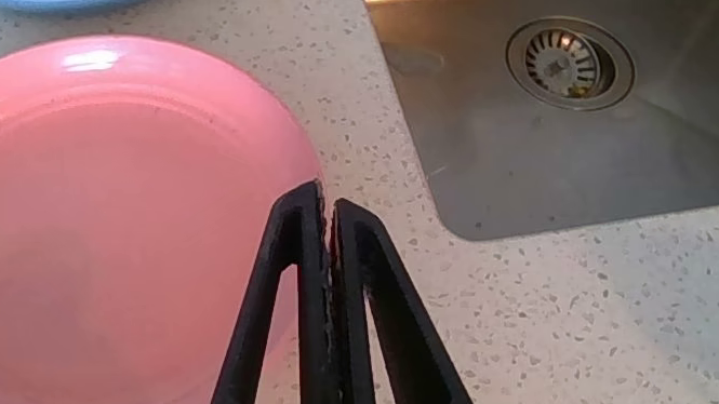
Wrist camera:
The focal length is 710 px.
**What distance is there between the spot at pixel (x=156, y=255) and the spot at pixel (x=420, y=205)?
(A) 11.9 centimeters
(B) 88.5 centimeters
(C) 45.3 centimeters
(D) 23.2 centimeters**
A

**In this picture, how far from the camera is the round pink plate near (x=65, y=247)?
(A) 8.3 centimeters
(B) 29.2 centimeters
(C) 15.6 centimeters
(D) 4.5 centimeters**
B

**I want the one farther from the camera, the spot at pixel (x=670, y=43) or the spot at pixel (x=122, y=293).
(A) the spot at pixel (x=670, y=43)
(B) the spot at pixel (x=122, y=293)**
A

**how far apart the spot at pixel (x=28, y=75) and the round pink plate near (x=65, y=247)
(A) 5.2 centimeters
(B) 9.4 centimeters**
B

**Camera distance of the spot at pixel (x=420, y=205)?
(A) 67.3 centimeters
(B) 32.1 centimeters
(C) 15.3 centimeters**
B

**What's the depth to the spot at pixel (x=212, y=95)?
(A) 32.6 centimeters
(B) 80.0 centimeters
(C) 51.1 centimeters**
A

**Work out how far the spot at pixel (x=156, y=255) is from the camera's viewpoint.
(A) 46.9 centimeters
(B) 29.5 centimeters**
B

